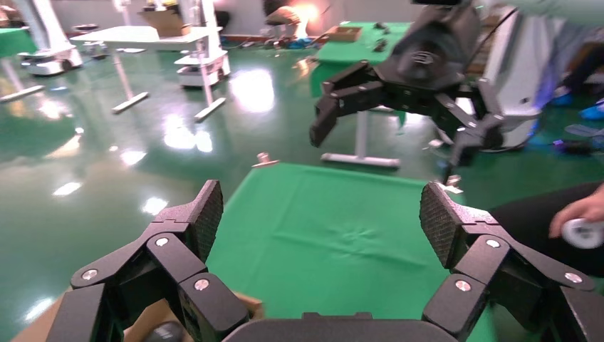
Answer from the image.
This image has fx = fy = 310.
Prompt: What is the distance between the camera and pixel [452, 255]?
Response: 12 cm

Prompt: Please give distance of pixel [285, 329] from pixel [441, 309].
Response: 4 cm

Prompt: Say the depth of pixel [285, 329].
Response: 7 cm

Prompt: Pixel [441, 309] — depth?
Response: 8 cm

